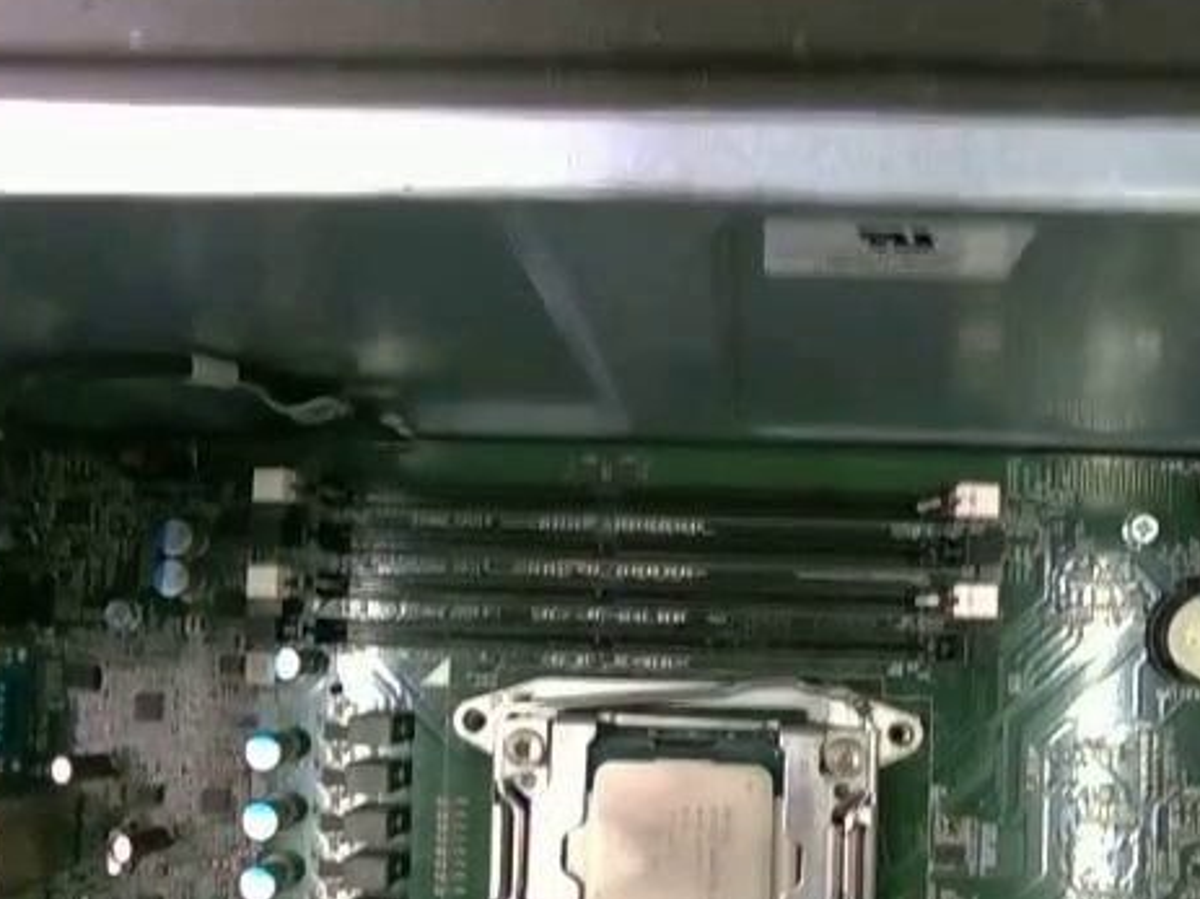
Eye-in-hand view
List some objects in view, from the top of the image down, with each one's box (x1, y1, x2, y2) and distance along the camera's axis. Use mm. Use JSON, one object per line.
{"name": "black memory slot", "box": [319, 482, 949, 523], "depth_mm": 226}
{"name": "black memory slot", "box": [345, 539, 975, 583], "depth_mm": 229}
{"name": "black memory slot", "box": [345, 578, 941, 624], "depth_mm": 225}
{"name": "black memory slot", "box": [332, 591, 962, 637], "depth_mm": 226}

